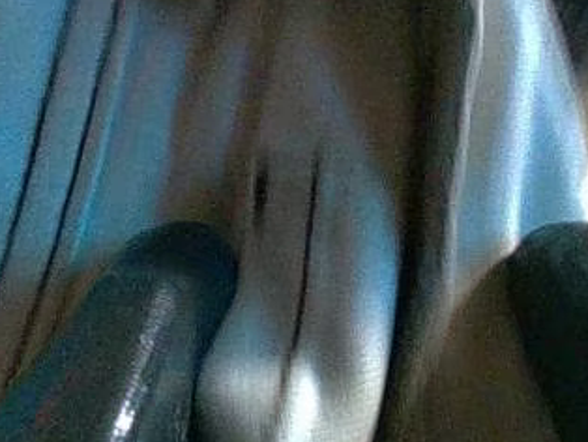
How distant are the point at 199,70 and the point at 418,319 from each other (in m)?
0.04

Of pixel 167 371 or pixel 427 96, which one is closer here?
pixel 167 371

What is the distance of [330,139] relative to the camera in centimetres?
9.2

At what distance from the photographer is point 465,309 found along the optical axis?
9.4 cm

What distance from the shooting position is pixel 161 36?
101mm

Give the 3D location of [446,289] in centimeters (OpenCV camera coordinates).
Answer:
(1.8, 0.8, 9.2)

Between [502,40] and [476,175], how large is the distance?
18 millimetres

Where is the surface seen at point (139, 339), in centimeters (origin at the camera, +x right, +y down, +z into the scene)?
(-1.4, 1.1, 7.2)

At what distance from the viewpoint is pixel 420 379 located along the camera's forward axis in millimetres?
89

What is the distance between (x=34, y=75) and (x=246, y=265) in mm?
37

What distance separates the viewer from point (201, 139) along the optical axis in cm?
9.9

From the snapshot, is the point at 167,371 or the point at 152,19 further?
the point at 152,19

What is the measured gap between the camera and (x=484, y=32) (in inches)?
3.73

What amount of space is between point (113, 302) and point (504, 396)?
46 mm

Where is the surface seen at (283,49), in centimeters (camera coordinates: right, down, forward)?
(-0.1, -2.1, 9.5)

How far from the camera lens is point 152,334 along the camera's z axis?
0.07m

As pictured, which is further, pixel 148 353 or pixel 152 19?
pixel 152 19

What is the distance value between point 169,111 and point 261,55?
0.01 meters

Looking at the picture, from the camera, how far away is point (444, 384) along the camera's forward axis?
9.0 centimetres

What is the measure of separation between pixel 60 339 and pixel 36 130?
0.114ft

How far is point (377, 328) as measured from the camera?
0.09 metres
